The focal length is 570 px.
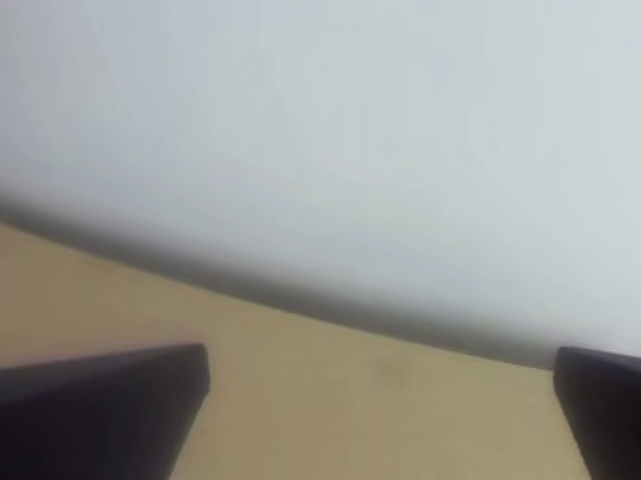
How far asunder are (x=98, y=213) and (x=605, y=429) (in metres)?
0.666

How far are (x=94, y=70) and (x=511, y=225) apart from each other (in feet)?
1.523

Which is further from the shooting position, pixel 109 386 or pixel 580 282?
pixel 580 282

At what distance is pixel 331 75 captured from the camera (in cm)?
50.2

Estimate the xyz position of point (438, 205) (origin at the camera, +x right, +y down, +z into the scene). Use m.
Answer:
(0.117, -0.034, 0.557)

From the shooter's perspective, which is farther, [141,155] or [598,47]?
[141,155]

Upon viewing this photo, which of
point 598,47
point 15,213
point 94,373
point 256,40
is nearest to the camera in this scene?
point 94,373

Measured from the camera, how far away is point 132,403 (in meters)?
0.084

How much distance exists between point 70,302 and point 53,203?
0.222 m

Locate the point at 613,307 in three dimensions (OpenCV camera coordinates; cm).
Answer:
(33.1, 8.1, 58.3)

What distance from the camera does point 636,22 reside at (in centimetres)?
40.8

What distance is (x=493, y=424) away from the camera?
45.4 centimetres

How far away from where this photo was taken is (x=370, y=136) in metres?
0.530

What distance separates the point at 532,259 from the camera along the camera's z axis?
0.570 meters

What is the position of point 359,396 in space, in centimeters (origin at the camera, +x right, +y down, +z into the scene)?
(3.1, 13.3, 46.7)

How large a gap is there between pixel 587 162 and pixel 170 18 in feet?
1.383

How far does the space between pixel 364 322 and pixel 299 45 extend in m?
0.333

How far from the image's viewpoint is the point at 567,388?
100 millimetres

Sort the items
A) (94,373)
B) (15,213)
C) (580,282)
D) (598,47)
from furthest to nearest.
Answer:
1. (15,213)
2. (580,282)
3. (598,47)
4. (94,373)

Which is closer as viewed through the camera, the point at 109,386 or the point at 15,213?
the point at 109,386

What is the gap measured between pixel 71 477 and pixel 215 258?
599 mm

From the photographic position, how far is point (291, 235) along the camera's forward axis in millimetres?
616

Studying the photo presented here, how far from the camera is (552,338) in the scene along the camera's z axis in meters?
0.627
